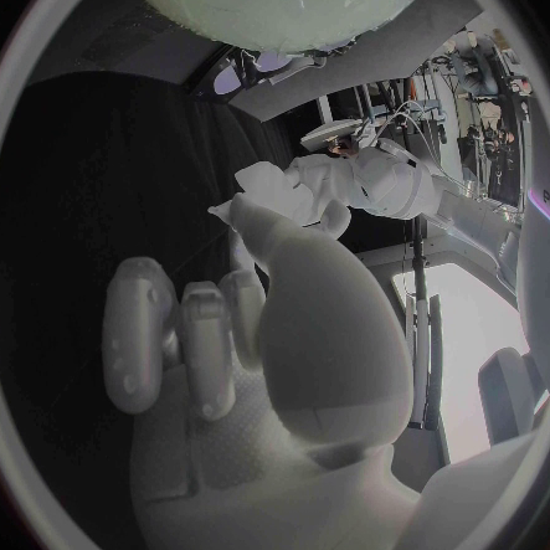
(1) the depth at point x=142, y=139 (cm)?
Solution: 37.3
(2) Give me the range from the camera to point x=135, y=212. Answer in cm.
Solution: 38.2
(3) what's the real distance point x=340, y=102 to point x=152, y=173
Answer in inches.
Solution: 64.6
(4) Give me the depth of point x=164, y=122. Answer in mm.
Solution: 443
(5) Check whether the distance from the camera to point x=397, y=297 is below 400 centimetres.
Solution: Yes.
